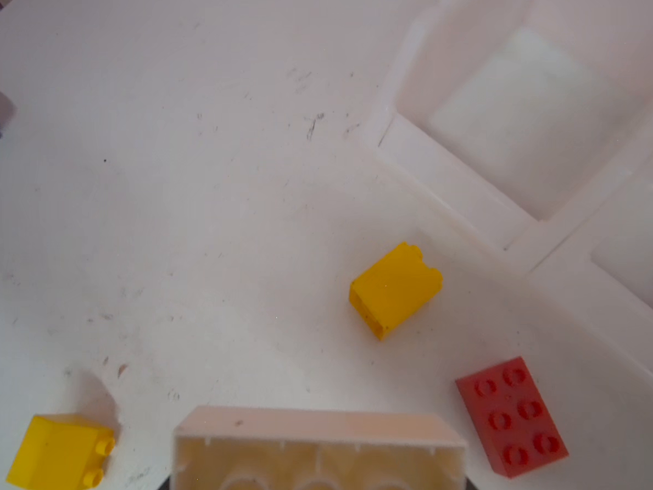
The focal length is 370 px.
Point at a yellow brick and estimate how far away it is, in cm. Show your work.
Pixel: (395, 288)
Edges: (375, 264), (414, 312)
Span in the image = √((414 − 375)² + (312 − 264)²) = 62 px
True span ≈ 3.2 cm
Depth = focal length × true span ÷ span in the image = 370 × 3.2 ÷ 62 = 19.1 cm
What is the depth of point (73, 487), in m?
0.199
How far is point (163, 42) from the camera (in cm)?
30.6
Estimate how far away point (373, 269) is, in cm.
20.2
